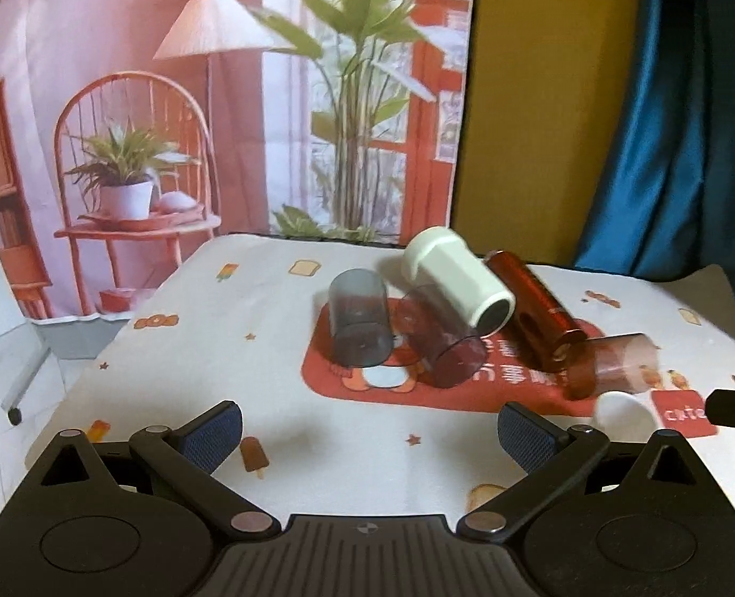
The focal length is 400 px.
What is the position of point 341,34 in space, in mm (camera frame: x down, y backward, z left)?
(-476, -601, 48)

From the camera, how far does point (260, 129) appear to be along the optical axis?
2.283 feet

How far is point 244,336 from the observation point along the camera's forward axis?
43.3 cm

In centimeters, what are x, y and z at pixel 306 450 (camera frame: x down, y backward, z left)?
(12.7, -31.4, 5.1)

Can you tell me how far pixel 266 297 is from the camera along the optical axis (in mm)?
497

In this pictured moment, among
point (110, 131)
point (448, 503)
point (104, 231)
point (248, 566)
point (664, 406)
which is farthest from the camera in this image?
point (104, 231)

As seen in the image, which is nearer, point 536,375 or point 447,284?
point 536,375

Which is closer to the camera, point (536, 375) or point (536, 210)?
point (536, 375)

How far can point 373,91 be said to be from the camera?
0.668m

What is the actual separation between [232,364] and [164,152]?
0.544 metres

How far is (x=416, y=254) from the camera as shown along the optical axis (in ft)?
1.560

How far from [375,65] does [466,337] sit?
55.0cm

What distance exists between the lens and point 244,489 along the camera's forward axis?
0.276 m

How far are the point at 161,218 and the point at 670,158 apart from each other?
0.961m

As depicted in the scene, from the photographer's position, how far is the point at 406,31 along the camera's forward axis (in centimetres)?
60.5

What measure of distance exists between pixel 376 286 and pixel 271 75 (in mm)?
487

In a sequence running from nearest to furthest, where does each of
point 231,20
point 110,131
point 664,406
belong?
point 664,406
point 231,20
point 110,131

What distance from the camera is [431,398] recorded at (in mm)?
369

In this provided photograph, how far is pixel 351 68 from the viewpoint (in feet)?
2.104

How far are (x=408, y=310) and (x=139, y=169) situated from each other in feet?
2.093

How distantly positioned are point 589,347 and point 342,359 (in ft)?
0.818

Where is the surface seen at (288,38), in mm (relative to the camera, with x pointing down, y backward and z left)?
(-470, -596, 142)

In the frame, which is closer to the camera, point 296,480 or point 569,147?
point 296,480
